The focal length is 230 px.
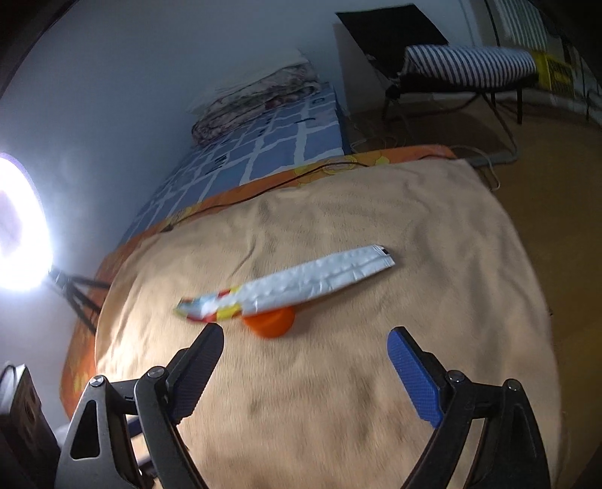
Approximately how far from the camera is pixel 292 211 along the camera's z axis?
308 mm

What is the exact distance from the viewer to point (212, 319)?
18.3 cm

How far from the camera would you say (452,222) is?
8.07 inches

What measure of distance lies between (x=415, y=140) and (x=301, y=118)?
1.701 ft

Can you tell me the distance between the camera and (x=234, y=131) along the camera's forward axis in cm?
100.6

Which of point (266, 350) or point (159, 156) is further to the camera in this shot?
point (159, 156)

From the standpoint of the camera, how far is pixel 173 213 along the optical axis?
2.044ft

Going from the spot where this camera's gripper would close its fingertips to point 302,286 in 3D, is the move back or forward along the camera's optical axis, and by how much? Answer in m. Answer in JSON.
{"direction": "forward", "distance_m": 0.065}

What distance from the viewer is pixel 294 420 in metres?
0.153

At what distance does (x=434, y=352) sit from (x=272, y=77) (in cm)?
119.6

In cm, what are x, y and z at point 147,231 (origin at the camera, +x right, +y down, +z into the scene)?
(-46.7, -9.2, 58.3)

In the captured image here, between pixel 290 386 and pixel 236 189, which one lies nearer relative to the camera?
pixel 290 386

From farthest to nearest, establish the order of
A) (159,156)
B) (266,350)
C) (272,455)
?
(159,156) → (266,350) → (272,455)

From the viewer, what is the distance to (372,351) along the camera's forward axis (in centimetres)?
16.7

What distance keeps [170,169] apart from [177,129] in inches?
10.70

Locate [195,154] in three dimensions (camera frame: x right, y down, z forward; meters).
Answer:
(-0.572, -0.579, 1.053)

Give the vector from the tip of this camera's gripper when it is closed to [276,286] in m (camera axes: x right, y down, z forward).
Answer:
(-0.023, -0.016, 0.067)

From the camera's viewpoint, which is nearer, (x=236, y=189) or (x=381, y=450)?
(x=381, y=450)

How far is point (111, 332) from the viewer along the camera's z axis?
32.0 centimetres

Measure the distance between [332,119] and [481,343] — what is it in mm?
652

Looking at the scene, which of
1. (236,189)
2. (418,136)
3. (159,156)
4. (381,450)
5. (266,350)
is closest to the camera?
(381,450)

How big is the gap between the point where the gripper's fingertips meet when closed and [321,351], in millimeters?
67

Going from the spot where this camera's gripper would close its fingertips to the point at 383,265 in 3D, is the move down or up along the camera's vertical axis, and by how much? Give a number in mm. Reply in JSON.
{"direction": "up", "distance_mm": 34}

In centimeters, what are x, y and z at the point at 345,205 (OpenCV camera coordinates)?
(5.3, -6.9, 27.6)

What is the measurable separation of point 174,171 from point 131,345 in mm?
1058

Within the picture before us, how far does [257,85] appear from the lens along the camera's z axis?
2.860 ft

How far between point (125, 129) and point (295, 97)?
902 millimetres
